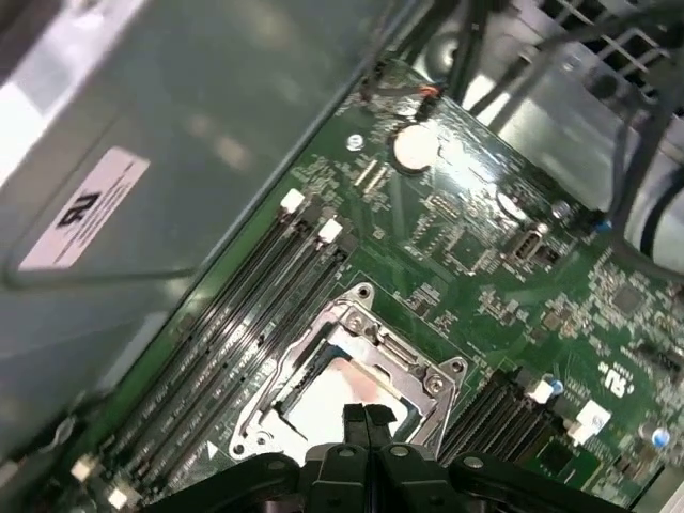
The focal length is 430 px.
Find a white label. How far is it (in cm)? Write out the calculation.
Location: (70, 234)
Endpoints: (43, 268), (131, 153)
Span in pixels = sqrt((131 - 43)^2 + (268 - 153)^2) = 145 px
True span: about 3.0 cm
Depth = focal length * true span / span in pixels = 430 * 3.0 / 145 = 8.9 cm
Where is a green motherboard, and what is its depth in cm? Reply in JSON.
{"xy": [493, 271], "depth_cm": 19.8}
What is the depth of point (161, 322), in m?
0.194
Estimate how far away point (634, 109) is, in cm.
20.9
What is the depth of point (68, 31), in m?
0.054
